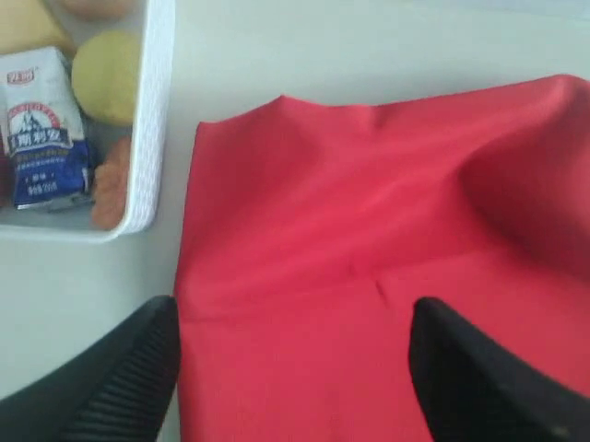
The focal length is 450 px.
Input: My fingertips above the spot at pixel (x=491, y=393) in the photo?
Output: yes
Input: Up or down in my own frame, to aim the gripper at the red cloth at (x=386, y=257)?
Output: down
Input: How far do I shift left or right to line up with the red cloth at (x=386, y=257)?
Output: 6.7cm to the right
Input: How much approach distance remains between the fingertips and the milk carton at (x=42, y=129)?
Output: 18.1cm
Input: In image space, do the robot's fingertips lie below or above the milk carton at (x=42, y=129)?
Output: below
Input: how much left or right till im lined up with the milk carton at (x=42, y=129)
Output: 15.3cm to the left
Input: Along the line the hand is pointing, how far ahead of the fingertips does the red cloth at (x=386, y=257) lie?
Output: 18.6cm
